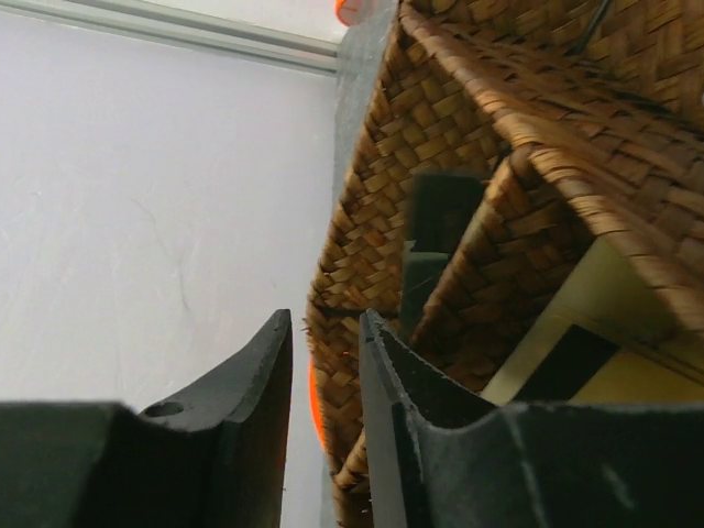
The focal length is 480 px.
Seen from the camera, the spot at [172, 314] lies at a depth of 50.7 cm.
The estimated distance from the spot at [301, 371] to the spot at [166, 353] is 14.8 cm.
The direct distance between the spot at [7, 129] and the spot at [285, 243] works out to 31.5 cm.
